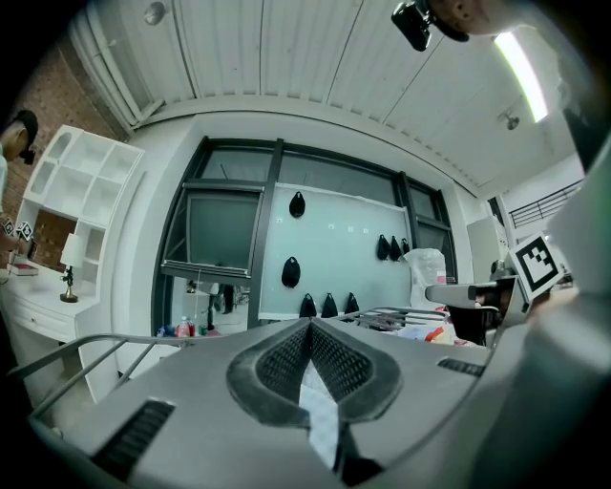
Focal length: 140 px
What's the range from the camera to the surface at [413, 198]?
Answer: Approximately 181 centimetres.
Measure the surface at [415, 161] to the surface at [413, 198], straight line.
Answer: Approximately 54 centimetres.
Does the surface at [326, 179] lie farther from the camera than the surface at [220, 243]? Write 1 for yes and 0 for no.
Answer: 1
What is the depth value of the surface at [220, 143]?
Answer: Approximately 138 centimetres.
The surface at [415, 161] — depth?
Answer: Approximately 148 centimetres.
Estimate the true distance between the surface at [220, 243] and the surface at [333, 199].
Answer: Approximately 120 centimetres.
please estimate depth for the surface at [357, 230]
Answer: Approximately 141 centimetres.
